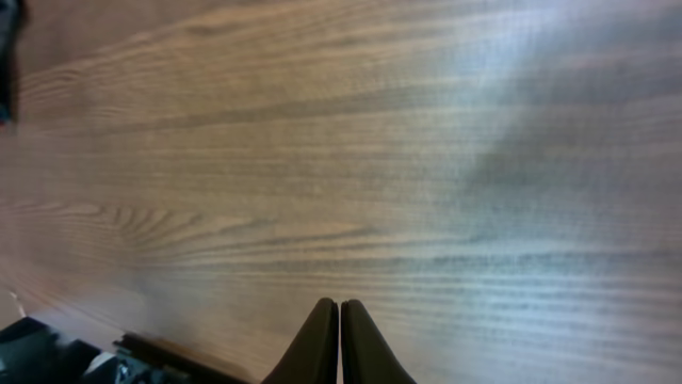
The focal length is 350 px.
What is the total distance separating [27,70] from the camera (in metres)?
0.404

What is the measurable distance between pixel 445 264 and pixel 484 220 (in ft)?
0.131

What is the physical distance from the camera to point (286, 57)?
23.5cm

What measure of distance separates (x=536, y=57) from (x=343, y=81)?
0.108 meters

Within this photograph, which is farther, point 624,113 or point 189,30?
point 189,30

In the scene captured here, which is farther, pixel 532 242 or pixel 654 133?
pixel 532 242

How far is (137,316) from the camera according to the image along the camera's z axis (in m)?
0.465

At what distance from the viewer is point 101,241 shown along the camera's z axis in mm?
447

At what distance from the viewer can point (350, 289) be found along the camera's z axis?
27.1 centimetres

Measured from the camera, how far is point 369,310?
268 mm

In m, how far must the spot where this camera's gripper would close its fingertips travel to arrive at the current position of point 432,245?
0.145

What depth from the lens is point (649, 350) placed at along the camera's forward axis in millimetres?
185

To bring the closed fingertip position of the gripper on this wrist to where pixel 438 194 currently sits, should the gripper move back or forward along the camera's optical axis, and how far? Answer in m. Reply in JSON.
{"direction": "forward", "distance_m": 0.119}

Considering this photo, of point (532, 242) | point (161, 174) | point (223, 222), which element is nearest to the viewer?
point (532, 242)

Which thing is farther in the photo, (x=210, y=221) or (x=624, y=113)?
(x=210, y=221)

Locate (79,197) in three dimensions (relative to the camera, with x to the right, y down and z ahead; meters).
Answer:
(-0.333, 0.010, 0.441)

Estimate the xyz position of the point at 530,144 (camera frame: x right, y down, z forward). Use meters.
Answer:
(0.101, -0.024, 0.181)

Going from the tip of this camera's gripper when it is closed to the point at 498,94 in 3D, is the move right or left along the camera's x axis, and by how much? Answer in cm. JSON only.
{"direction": "right", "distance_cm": 8.5}

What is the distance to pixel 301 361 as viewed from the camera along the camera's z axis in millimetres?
60

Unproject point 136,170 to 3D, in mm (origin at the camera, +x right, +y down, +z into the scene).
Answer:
(-210, -21, 359)

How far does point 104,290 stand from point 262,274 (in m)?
0.324

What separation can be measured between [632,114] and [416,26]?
0.113 m

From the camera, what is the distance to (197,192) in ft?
1.060

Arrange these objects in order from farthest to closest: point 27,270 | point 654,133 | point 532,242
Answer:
point 27,270 → point 532,242 → point 654,133

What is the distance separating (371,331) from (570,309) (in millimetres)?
182

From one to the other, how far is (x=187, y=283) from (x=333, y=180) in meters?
0.237

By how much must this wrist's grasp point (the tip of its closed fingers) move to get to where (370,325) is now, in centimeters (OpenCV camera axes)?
(0.7, -0.5, -2.0)
